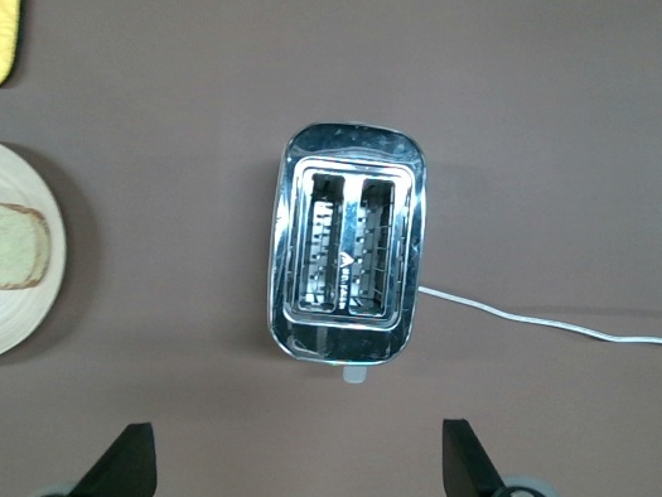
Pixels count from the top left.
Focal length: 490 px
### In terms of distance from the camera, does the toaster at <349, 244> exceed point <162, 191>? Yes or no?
No

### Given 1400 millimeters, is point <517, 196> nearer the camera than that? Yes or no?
Yes

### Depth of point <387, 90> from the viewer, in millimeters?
Approximately 679 millimeters

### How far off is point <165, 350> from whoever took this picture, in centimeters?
Approximately 66.9 centimeters

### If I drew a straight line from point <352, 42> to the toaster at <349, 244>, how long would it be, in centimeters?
Approximately 33.1 centimeters

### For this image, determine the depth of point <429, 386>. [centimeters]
Approximately 68.6 centimeters

